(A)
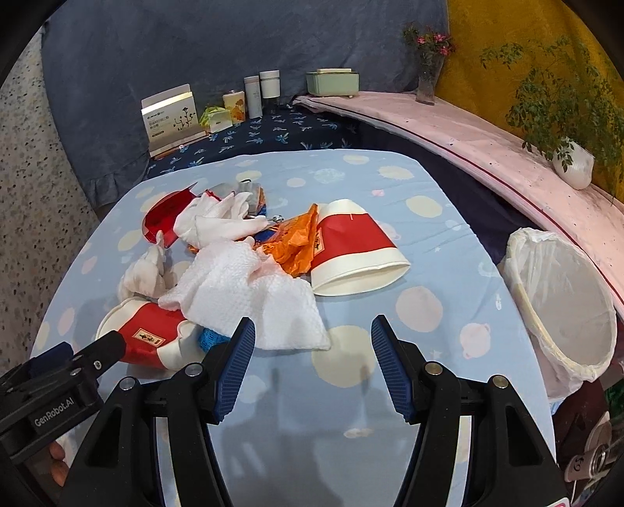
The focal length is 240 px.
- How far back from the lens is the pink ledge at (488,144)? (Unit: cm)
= 47.2
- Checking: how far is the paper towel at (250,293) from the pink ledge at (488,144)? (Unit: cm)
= 69.1
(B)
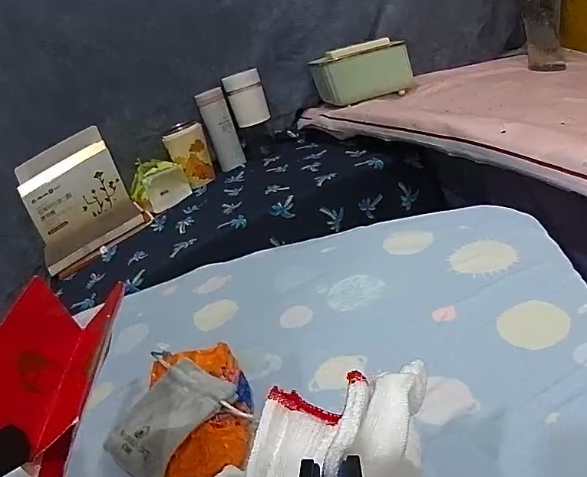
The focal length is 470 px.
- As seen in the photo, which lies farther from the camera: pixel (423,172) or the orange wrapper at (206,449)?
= pixel (423,172)
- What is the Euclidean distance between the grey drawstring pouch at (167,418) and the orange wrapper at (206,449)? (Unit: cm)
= 3.7
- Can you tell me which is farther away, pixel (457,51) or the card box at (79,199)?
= pixel (457,51)
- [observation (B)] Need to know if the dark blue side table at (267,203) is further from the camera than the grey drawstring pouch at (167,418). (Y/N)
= Y
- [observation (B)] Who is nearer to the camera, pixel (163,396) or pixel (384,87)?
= pixel (163,396)
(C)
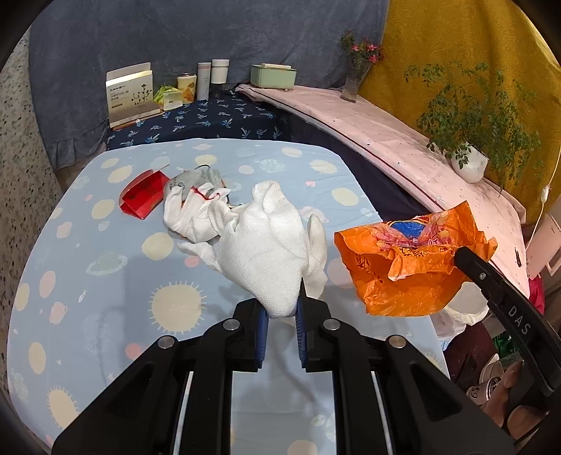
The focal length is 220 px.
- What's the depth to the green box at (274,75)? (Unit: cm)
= 79.5
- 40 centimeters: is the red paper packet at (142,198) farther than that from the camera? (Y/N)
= N
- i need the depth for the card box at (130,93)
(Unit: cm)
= 58.8
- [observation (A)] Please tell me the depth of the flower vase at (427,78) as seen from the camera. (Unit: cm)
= 79.6
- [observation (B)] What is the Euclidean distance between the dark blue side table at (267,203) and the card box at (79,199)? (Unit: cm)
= 43.7
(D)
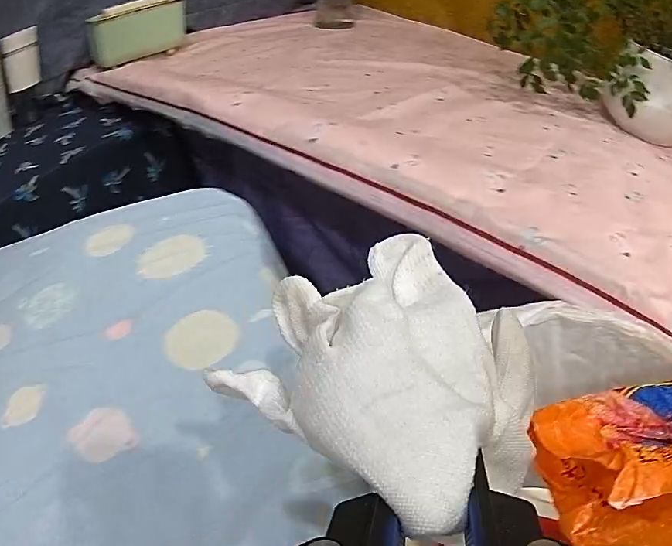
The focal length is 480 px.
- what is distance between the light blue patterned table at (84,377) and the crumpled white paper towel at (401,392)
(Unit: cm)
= 27.6
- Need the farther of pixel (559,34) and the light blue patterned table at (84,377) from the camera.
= pixel (559,34)
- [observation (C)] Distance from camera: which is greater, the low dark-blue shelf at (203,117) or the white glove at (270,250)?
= low dark-blue shelf
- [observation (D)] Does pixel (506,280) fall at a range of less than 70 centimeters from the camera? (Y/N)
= Y
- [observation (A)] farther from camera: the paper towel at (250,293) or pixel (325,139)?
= pixel (325,139)
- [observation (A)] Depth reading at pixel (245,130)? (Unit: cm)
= 72.5
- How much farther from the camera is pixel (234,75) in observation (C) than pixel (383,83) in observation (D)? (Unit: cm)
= 19.1
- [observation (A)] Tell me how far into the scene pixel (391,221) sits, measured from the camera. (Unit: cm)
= 29.1
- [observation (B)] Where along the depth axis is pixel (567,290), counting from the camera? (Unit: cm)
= 32.8
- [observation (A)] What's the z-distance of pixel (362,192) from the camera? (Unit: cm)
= 33.9
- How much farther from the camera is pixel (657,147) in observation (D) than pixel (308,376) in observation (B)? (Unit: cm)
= 22.6
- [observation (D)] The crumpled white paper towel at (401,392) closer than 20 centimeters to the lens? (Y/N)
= Y
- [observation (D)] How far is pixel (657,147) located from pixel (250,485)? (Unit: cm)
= 67.6
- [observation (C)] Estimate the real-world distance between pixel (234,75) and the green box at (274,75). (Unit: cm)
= 21.7
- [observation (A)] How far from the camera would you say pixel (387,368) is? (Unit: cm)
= 9.2
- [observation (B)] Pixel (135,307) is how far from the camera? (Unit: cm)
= 53.6
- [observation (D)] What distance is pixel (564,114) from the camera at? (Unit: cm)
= 60.8
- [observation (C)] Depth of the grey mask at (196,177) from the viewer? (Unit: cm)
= 32.6
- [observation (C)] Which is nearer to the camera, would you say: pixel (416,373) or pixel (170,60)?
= pixel (416,373)
